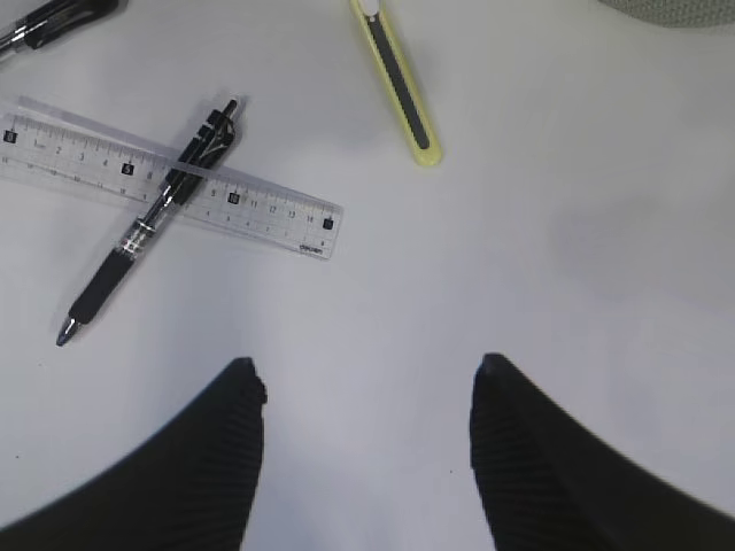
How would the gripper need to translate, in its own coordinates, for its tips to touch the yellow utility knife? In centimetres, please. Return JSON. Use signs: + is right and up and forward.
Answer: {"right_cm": 2.3, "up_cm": 3.0, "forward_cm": 20.0}
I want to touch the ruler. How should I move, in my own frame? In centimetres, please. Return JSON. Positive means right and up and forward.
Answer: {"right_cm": -13.9, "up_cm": 0.7, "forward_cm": 16.0}
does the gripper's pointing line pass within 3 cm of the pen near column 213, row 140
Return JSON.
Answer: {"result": false}
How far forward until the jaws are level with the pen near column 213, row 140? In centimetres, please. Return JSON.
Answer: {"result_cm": 17.8}
